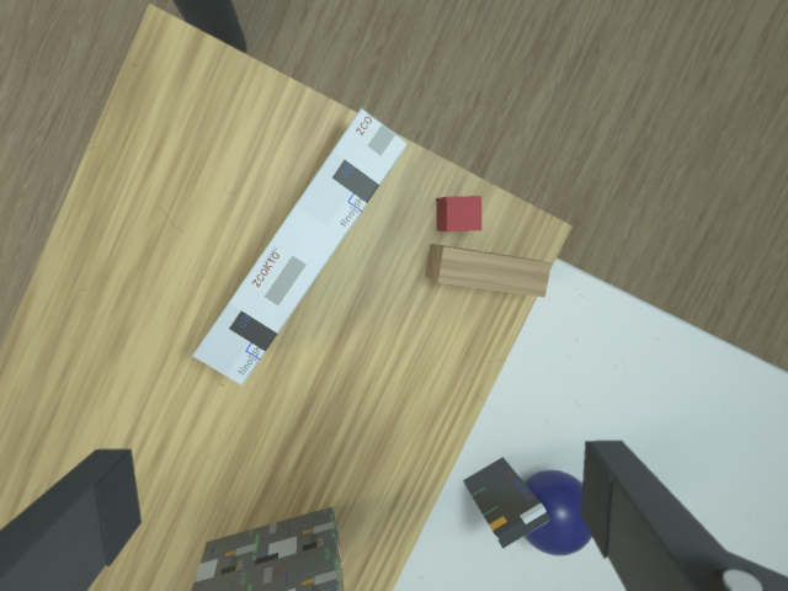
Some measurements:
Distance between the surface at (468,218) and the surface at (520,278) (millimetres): 51
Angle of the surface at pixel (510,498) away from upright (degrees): 0
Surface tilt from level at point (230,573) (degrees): 90
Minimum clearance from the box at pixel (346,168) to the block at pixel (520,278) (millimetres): 56
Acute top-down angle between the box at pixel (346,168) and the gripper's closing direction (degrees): 54
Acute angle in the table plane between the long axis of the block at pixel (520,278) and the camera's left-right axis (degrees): 9
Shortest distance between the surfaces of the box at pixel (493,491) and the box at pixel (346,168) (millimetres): 178
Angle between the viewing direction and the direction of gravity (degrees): 12
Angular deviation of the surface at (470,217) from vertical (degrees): 90
